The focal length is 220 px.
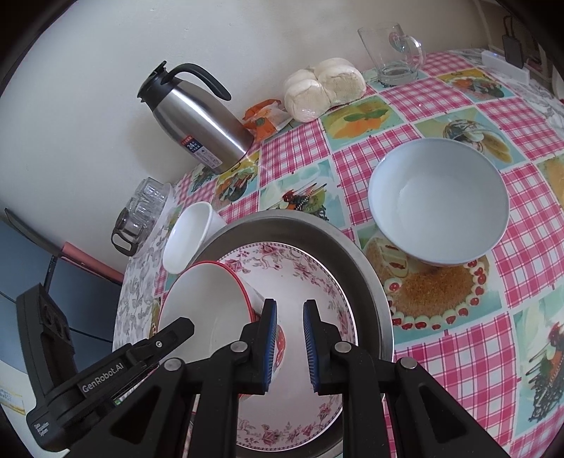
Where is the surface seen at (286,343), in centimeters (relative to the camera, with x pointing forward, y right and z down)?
(16.1, 0.1, 7.6)

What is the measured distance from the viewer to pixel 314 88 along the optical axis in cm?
28.2

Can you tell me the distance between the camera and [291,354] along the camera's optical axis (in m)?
0.157

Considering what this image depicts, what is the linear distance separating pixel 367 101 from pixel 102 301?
1678mm

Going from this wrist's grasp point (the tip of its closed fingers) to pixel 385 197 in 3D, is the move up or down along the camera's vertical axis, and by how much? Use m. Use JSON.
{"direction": "up", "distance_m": 0.077}

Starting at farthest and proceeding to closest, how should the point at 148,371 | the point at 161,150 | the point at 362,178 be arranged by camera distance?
1. the point at 161,150
2. the point at 362,178
3. the point at 148,371

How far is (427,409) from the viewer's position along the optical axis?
1.83 inches

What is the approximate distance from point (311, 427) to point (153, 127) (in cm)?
71.9

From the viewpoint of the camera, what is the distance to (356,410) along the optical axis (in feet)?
0.157

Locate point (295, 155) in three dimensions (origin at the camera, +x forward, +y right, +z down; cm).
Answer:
(31.7, 1.4, -14.5)

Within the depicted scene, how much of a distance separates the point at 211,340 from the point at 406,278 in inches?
7.54

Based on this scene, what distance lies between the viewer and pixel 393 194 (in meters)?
0.164

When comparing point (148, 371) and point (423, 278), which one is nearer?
point (148, 371)

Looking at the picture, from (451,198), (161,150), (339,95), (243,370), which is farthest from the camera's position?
(161,150)

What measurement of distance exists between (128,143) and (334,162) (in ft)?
2.129

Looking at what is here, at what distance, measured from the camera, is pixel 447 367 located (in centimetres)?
11.3

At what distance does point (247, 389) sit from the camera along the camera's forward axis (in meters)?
0.065

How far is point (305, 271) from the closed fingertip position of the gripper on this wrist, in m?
0.048

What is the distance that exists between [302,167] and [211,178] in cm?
26.6

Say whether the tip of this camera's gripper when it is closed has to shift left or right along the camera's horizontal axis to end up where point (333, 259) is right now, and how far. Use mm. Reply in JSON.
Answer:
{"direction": "right", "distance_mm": 32}

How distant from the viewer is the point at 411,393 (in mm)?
50

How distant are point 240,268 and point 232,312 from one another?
0.145 feet

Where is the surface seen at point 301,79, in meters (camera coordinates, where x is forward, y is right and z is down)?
(0.297, 0.027, -0.299)

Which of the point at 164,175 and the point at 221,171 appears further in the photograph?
the point at 164,175

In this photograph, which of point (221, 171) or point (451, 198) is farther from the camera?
point (221, 171)

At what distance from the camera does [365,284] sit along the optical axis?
0.425 feet

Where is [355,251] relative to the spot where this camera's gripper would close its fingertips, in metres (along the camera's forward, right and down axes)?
(0.011, 0.045, -0.034)
